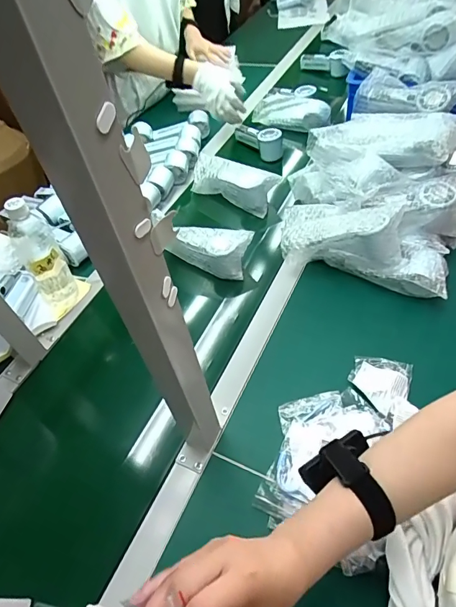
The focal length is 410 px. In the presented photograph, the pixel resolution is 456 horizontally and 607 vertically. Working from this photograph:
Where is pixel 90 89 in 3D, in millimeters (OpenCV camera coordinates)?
(-73, -114, 219)

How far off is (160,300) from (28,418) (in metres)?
0.524

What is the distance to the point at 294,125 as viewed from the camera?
1.054 metres

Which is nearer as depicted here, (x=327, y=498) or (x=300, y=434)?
(x=327, y=498)

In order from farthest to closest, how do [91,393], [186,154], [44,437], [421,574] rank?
[186,154] > [91,393] > [44,437] > [421,574]

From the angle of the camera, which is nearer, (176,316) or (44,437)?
(176,316)

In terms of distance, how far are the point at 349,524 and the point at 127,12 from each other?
1.065 meters

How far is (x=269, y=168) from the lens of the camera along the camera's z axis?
3.360 feet

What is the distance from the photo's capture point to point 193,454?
56.9 cm

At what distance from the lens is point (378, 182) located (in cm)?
69.3

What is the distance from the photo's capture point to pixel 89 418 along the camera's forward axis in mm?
888

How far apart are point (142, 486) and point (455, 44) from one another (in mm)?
1150

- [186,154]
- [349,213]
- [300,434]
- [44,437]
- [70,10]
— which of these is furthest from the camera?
[186,154]

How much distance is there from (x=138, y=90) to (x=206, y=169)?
16.51 inches

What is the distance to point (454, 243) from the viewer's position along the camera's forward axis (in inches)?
29.14

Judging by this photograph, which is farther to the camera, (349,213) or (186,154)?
(186,154)

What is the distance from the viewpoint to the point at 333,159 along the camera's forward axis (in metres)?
0.792

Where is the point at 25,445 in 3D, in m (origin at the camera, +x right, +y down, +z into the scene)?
(-0.359, 0.253, 0.729)

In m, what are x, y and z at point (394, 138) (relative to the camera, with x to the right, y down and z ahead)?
(0.292, -0.290, 0.723)

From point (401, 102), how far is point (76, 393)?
856mm

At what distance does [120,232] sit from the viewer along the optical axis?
270 millimetres

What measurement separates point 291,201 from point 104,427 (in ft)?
2.148

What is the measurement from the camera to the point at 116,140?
9.65 inches
